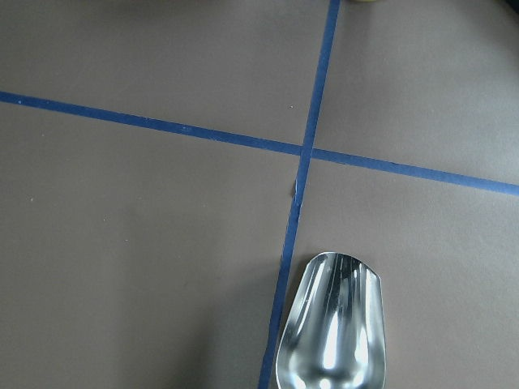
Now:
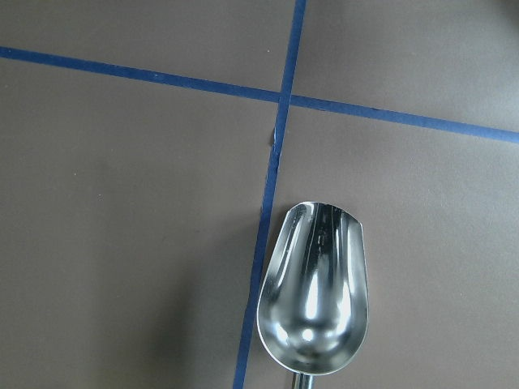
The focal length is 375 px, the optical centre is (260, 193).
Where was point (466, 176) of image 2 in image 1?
[484, 230]
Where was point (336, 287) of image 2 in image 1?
[354, 338]
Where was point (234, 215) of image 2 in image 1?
[255, 263]
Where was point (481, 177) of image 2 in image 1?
[499, 231]
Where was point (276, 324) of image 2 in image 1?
[294, 374]
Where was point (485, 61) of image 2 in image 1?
[503, 119]
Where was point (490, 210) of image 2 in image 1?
[508, 264]
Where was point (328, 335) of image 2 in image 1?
[345, 386]
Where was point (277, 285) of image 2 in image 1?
[296, 334]
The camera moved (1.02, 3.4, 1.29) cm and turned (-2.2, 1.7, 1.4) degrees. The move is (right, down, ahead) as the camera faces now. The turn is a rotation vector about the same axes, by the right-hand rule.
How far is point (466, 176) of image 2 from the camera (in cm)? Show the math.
Same point in image 1: (484, 230)
Lens distortion: small
Corrected for the turn = (484, 230) rotated by (2.2, -1.7, -1.4) degrees = (469, 210)
Parallax in y = 210 - 176 = 34 px
Pixels from centre = 210 - 193 = 17 px
Depth = (focal length * move down - pixels from centre * move ahead) / parallax = (375 * 3.4 - 17 * 1.29) / 34 = (1275 - 21.93) / 34 = 1253.07 / 34 = 36.9 cm
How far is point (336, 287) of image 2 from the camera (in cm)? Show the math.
Same point in image 1: (354, 338)
Lens distortion: small
Corrected for the turn = (354, 338) rotated by (2.2, -1.7, -1.4) degrees = (344, 319)
Parallax in y = 319 - 287 = 32 px
Pixels from centre = 319 - 193 = 126 px
Depth = (focal length * move down - pixels from centre * move ahead) / parallax = (375 * 3.4 - 126 * 1.29) / 32 = (1275 - 162.54) / 32 = 1112.46 / 32 = 34.8 cm
